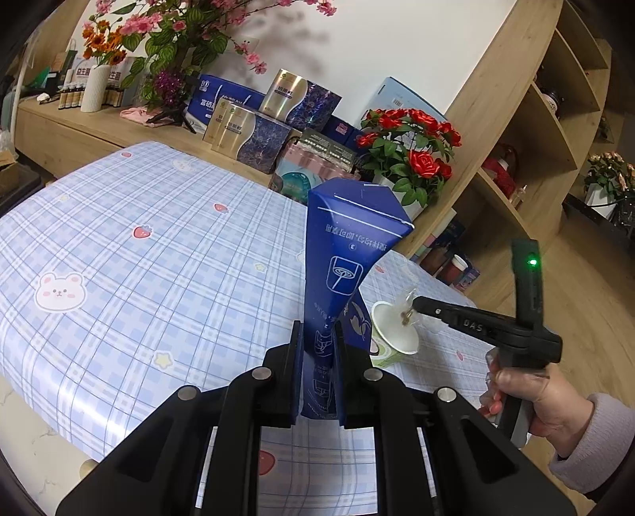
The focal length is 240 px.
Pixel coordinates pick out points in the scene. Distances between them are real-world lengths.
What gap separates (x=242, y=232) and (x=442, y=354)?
0.429 m

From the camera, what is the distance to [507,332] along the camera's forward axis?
15.3 centimetres

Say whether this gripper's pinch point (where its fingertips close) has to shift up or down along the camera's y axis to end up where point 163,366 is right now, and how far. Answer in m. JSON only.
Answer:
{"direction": "down", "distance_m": 0.053}

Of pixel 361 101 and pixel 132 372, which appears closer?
pixel 132 372

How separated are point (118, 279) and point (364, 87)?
3.036 ft

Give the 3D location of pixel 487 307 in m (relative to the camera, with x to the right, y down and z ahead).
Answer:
(0.690, 0.174, 0.795)

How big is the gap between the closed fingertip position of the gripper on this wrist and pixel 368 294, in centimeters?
31.9

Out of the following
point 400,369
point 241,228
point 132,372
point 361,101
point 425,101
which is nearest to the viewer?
point 132,372

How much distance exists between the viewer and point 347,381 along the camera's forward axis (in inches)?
2.86

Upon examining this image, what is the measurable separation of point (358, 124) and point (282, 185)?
448 mm

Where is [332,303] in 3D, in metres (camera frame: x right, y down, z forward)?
(0.006, 0.015, 0.092)

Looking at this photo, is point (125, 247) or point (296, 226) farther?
point (296, 226)

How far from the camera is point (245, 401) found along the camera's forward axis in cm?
6.0

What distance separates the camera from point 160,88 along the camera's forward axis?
56.0 cm

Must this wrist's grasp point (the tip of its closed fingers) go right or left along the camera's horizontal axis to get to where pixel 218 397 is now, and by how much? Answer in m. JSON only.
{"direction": "left", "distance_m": 0.031}

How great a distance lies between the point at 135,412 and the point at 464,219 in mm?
1205

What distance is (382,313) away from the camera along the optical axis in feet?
1.016

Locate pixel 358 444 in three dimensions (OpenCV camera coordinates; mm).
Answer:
(44, 185, 198)

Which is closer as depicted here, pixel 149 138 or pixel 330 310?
pixel 330 310

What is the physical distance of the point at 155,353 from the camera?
17.1 cm

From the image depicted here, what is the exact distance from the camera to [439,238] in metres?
0.949

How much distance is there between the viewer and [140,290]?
20.4cm

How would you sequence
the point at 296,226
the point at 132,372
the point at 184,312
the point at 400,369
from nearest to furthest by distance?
the point at 132,372
the point at 184,312
the point at 400,369
the point at 296,226

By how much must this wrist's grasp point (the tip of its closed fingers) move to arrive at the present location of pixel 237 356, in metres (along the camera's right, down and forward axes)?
(-0.076, 0.055, 0.087)

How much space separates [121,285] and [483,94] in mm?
1033

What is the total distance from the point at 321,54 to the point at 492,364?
992mm

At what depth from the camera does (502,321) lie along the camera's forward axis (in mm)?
158
